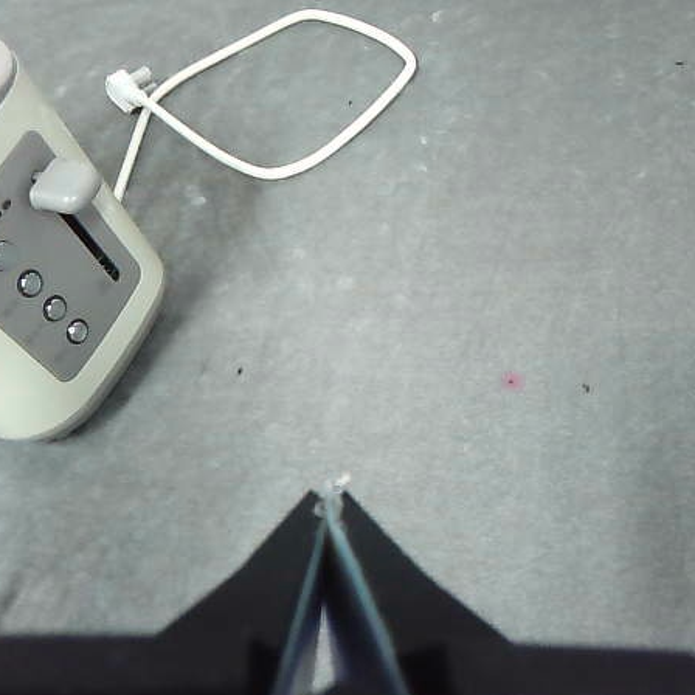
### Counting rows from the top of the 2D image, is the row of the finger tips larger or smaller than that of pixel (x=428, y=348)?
The row number is larger for the finger tips.

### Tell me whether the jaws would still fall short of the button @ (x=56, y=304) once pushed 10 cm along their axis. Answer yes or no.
Yes

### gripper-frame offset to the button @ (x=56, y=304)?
Using the gripper's own axes, the move from the fingertips to the button @ (x=56, y=304) is 14.6 cm to the left, 2.8 cm down and 23.5 cm forward.

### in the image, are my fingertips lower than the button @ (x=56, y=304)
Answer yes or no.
Yes.

